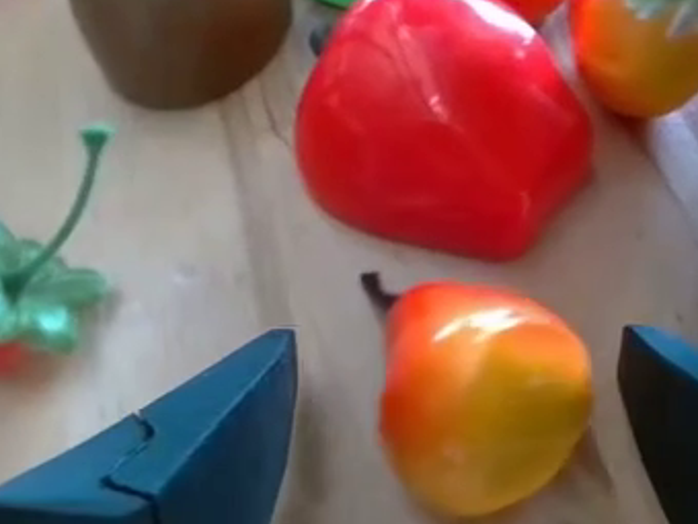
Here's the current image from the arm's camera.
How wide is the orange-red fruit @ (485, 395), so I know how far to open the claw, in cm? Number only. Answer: 2.9
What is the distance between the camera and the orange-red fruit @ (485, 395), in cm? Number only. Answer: 8.5
